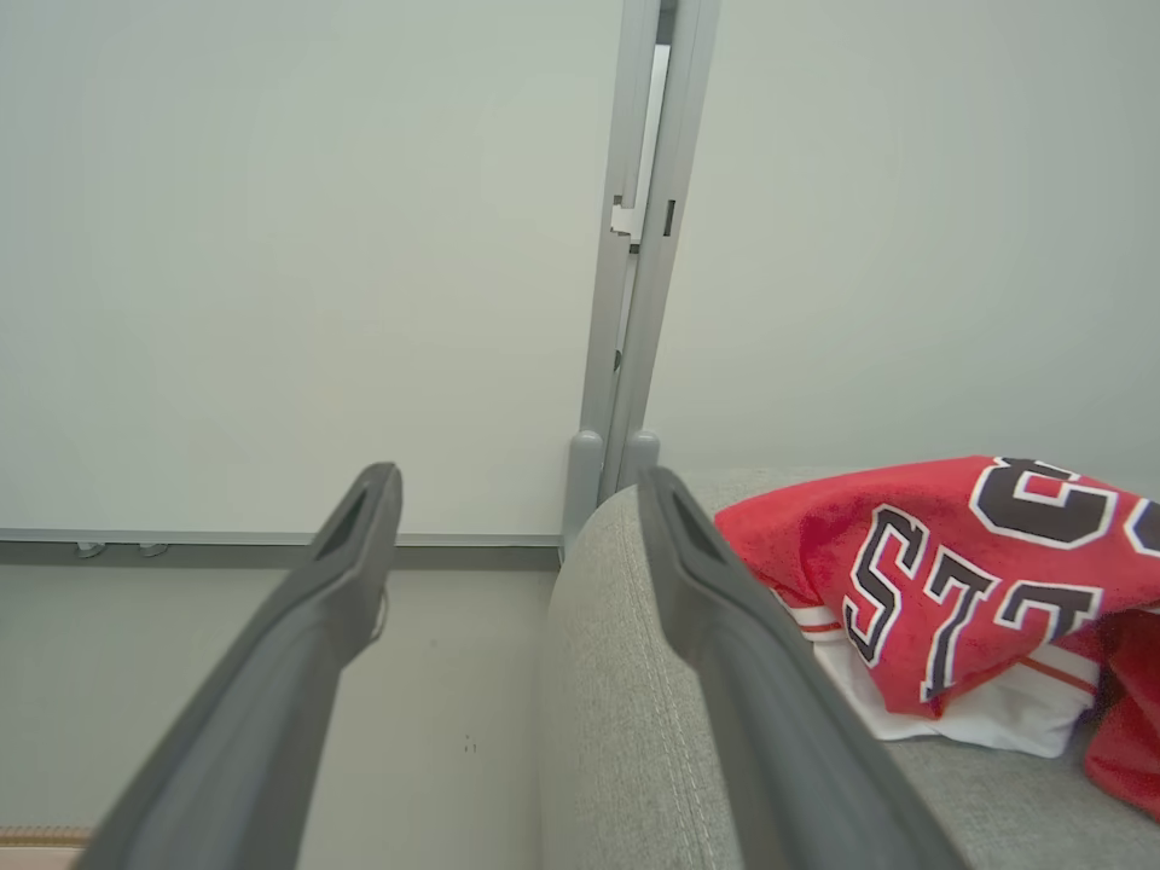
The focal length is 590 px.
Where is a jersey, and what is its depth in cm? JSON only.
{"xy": [981, 568], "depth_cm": 22.0}
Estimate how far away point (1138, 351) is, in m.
0.670
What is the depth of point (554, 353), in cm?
66.2
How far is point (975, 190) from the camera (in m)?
0.583
